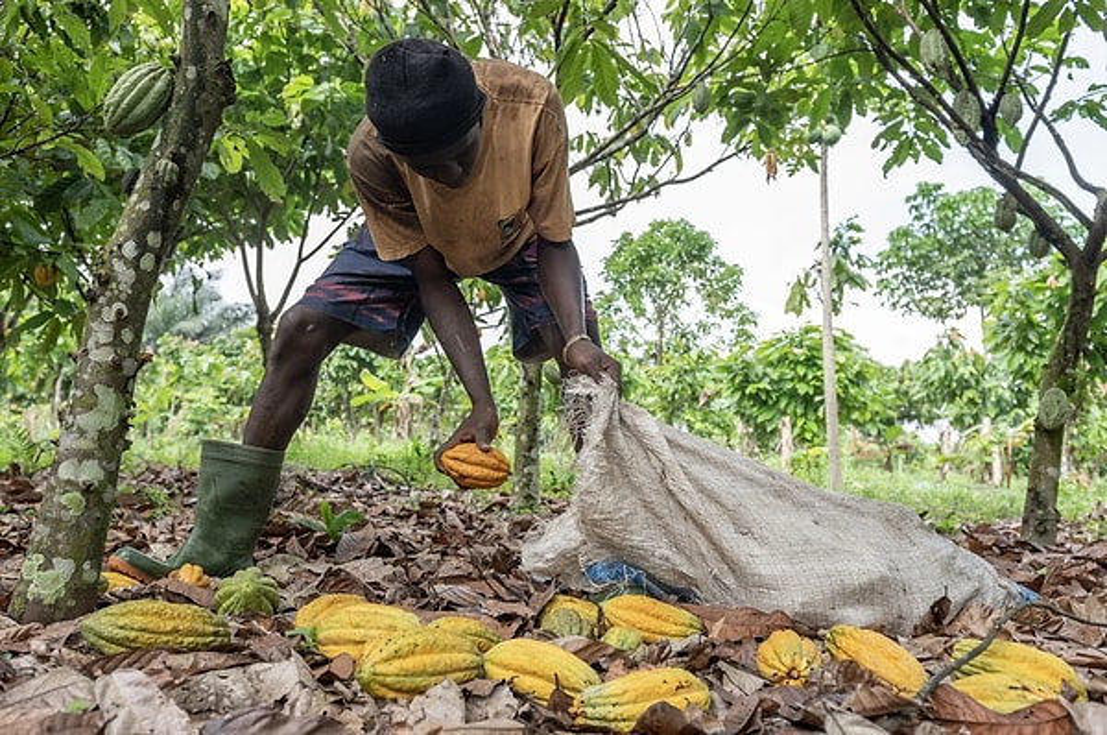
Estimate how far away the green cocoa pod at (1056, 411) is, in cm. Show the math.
Edges: (1053, 386), (1053, 430)
Physical size: about 12.4 cm
Size in the image = 430 - 386 = 44 px
Focal length: about 950 px
Depth = focal length * physical size / size in the image = 950 * 12.4 / 44 = 267.7 cm
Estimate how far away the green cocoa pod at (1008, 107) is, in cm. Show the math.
Edges: (1009, 92), (1009, 127)
Physical size: about 10.2 cm
Size in the image = 127 - 92 = 35 px
Depth = focal length * physical size / size in the image = 950 * 10.2 / 35 = 276.9 cm
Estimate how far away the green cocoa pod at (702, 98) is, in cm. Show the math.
Edges: (702, 81), (701, 114)
Physical size: about 10.4 cm
Size in the image = sqrt((702 - 701)^2 + (114 - 81)^2) = 33 px
Depth = focal length * physical size / size in the image = 950 * 10.4 / 33 = 299.4 cm
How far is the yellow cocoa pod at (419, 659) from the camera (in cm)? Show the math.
Edges: (355, 679), (475, 643)
Physical size: about 16.7 cm
Size in the image = sqrt((475 - 355)^2 + (679 - 643)^2) = 125 px
Depth = focal length * physical size / size in the image = 950 * 16.7 / 125 = 126.9 cm
